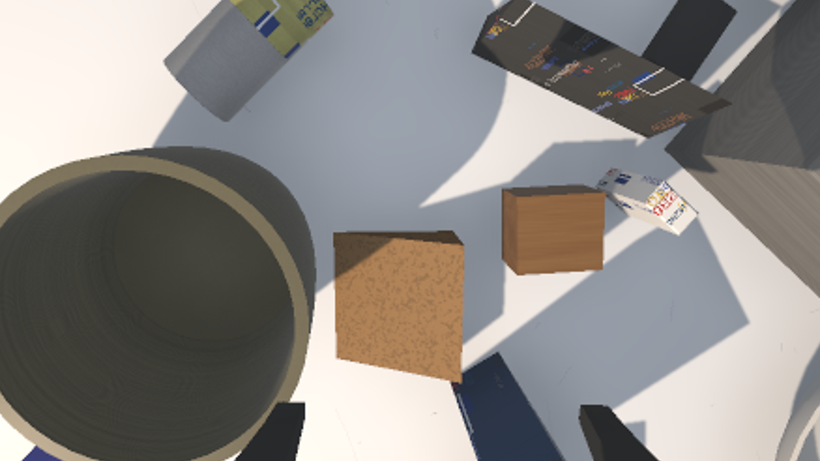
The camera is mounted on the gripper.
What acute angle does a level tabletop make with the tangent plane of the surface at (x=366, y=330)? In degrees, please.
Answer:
31°
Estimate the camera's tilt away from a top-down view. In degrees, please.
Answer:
12°
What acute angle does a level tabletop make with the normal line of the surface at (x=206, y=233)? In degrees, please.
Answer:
90°
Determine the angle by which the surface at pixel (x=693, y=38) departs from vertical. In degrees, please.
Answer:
90°
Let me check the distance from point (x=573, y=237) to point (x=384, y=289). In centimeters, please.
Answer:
8.5cm
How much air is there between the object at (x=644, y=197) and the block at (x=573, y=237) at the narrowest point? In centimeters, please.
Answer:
0.6cm
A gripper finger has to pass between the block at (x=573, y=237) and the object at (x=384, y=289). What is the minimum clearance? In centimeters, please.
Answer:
2.3cm
